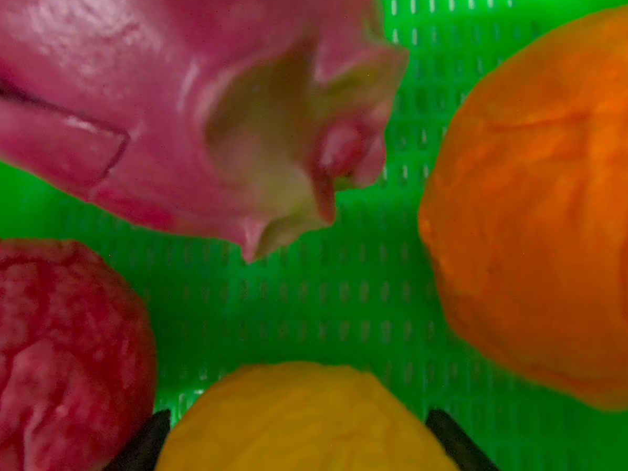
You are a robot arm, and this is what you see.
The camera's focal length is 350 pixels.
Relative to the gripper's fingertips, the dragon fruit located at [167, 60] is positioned 0.7 in to the left, 3.4 in up and 0.4 in back.
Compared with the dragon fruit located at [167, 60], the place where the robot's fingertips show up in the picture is lower.
